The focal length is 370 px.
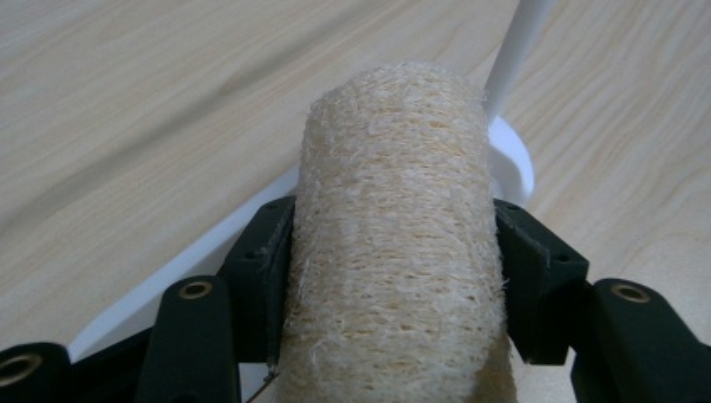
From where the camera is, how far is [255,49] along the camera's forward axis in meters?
0.169

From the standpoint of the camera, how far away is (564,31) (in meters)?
0.177

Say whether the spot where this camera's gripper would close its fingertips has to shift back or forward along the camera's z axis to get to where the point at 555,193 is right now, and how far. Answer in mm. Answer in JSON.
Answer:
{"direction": "forward", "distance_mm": 23}

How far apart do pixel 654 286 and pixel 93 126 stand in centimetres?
21.8

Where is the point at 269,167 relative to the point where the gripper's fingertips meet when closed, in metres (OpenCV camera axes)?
(-0.043, -0.021, 0.027)

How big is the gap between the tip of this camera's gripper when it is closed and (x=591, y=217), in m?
0.079

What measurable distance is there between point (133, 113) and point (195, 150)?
3.5cm

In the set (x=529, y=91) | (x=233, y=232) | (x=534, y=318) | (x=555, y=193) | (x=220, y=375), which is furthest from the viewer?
(x=529, y=91)

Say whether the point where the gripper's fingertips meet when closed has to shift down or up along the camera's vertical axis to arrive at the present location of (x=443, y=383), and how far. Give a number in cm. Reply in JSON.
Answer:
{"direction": "down", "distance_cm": 1.9}

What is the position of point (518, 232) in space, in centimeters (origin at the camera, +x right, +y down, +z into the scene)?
(3.3, 0.6, 7.4)

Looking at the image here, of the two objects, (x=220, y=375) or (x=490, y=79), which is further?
(x=490, y=79)

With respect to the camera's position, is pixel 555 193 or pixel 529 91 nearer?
pixel 555 193

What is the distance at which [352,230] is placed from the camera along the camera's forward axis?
0.062 metres

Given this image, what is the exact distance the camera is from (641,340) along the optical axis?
52 mm

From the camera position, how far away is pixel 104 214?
0.131 m

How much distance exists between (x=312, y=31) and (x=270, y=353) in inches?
6.09

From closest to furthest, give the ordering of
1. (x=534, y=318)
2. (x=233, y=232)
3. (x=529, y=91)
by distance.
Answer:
(x=534, y=318) → (x=233, y=232) → (x=529, y=91)

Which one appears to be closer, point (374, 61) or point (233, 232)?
point (233, 232)

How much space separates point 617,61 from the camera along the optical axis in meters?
0.169

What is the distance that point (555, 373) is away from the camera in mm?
103

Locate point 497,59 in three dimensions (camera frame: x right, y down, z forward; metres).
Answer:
(0.042, -0.042, 0.107)

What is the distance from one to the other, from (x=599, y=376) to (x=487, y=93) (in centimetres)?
8.7

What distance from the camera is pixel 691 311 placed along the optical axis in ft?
0.386

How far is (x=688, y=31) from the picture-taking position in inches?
7.07

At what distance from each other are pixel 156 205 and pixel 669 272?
18.2cm

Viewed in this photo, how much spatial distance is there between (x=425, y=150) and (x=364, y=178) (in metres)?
0.013

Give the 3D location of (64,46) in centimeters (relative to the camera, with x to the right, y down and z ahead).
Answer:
(-13.6, -7.2, 16.8)
